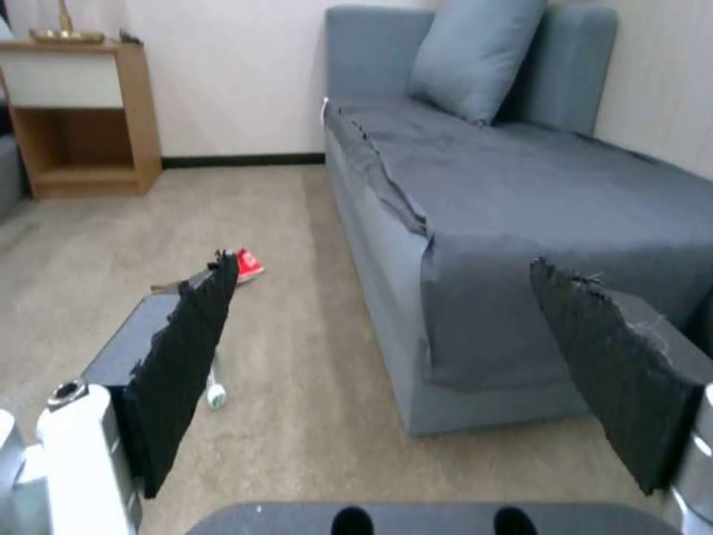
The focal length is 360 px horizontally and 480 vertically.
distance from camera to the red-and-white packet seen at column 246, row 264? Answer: Approximately 42.6 in.
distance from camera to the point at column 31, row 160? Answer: Approximately 55.3 in.
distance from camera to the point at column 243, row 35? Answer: Approximately 67.1 in.
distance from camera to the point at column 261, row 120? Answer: Approximately 72.5 in.
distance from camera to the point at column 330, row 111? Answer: Approximately 53.9 in.
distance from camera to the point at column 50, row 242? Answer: Approximately 46.7 in.
